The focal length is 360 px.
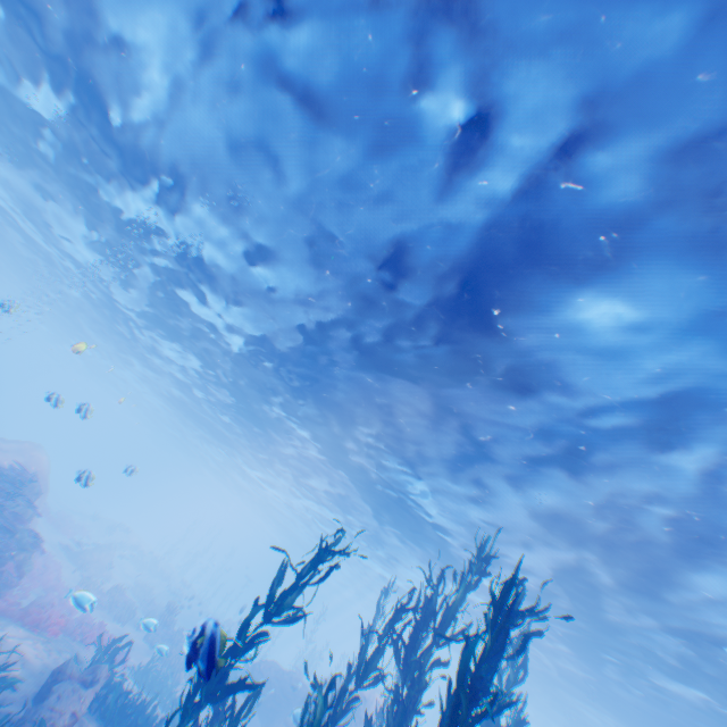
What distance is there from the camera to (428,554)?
22.7 m

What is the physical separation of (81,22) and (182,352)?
1683 centimetres

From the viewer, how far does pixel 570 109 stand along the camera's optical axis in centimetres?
534

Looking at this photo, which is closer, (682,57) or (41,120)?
(682,57)

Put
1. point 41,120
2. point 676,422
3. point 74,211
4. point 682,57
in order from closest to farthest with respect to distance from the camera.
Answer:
1. point 682,57
2. point 676,422
3. point 41,120
4. point 74,211

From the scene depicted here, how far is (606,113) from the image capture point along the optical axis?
5.16 m

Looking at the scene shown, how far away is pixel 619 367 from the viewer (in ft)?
24.8

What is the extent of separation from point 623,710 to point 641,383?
86.5 ft

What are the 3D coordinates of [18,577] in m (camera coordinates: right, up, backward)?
(-12.43, -7.72, -13.11)

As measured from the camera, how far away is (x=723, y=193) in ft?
16.5

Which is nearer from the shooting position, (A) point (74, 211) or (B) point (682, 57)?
(B) point (682, 57)

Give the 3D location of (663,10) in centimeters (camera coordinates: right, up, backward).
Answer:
(356, 418, -431)

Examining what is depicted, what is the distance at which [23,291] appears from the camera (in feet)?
138

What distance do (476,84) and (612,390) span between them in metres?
6.60

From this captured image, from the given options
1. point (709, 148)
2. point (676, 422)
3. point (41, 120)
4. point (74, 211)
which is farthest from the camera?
point (74, 211)

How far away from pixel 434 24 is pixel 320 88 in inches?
99.8

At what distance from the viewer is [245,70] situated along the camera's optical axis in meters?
7.86

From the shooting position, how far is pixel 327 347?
1333 cm

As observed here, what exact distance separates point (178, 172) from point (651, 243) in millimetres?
12540

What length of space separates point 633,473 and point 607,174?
24.3ft

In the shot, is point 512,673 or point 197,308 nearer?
point 512,673

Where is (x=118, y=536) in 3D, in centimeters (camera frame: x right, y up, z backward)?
(-2494, -1765, -3703)

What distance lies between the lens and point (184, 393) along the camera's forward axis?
1209 inches
